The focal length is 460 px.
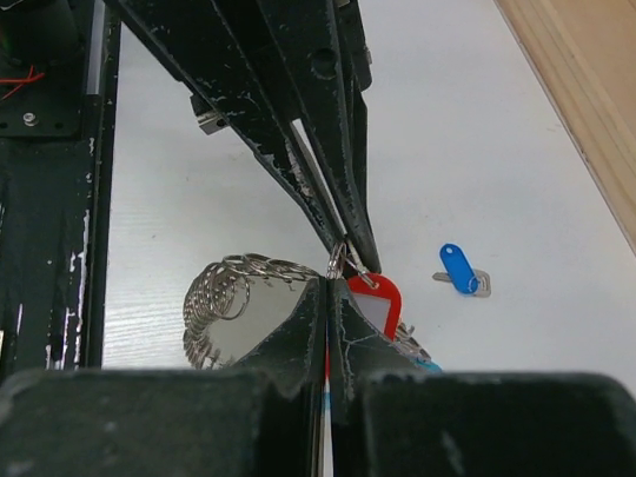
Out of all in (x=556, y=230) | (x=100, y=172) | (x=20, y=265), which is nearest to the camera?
(x=20, y=265)

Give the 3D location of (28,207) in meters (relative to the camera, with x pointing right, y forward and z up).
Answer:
(-0.220, 0.355, 0.023)

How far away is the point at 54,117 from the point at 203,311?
28.7cm

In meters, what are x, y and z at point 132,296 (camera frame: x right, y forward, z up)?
(-0.136, 0.342, -0.042)

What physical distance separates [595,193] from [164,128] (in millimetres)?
430

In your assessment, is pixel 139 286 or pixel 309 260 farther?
pixel 309 260

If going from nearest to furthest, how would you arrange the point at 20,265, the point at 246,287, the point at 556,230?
the point at 246,287 < the point at 20,265 < the point at 556,230

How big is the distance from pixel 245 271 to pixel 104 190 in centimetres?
24.9

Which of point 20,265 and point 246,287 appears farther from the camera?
point 20,265

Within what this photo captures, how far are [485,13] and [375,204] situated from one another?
33.2 centimetres

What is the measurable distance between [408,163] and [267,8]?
330 mm

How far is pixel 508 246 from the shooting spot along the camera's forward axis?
41.7 centimetres

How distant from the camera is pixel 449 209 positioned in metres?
0.42

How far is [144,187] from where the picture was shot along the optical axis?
0.38 metres

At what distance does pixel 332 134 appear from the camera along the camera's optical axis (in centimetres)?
14.8

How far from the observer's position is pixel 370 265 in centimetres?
16.7

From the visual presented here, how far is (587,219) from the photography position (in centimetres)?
44.7

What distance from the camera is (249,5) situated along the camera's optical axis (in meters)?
0.13

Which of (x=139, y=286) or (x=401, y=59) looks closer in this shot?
(x=139, y=286)

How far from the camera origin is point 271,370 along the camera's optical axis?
0.257ft

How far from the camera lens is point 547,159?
472 millimetres

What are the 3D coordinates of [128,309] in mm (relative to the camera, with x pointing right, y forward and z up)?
(-137, 338, -51)

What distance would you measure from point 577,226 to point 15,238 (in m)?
0.49
